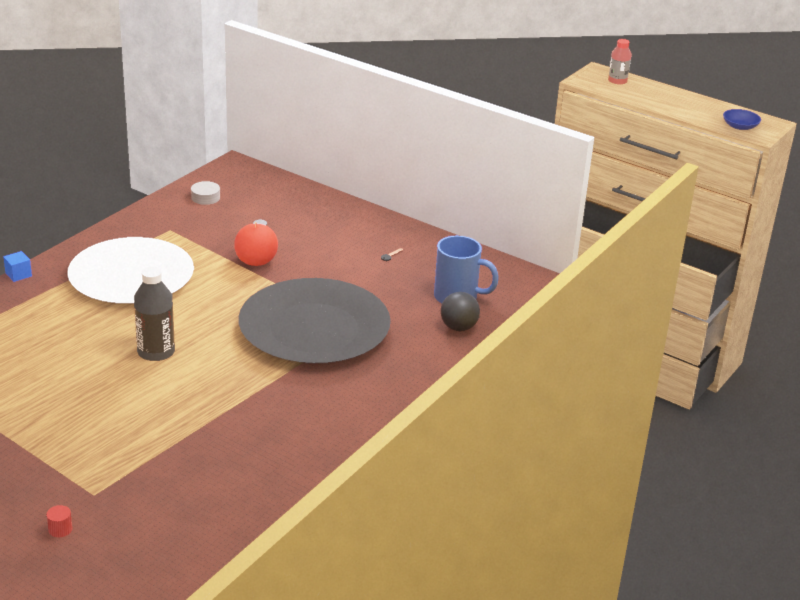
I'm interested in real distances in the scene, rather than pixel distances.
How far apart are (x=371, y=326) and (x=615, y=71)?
1.638 metres

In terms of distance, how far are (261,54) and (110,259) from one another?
509 mm

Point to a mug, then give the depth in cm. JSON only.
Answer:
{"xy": [460, 268], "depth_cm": 225.5}

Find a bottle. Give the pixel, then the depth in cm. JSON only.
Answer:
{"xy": [154, 317], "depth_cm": 208.1}

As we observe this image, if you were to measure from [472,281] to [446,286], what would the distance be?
44 millimetres

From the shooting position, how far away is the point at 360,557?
1604 mm

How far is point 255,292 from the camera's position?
2303 mm

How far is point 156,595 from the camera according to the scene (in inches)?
67.40

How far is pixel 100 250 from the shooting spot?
7.767 ft

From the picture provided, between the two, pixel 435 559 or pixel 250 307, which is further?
pixel 250 307

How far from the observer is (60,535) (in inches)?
70.42

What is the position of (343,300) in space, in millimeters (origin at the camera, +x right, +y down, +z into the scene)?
(-94, 1, 2279)

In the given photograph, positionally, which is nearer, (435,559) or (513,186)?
(435,559)

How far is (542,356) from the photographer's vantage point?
6.172 ft

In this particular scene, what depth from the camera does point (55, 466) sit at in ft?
6.256

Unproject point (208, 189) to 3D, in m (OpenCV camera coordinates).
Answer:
(-0.357, -0.206, 2.552)

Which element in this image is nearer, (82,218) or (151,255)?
(151,255)

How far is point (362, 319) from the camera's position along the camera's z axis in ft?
7.341

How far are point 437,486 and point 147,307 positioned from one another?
1.949 ft
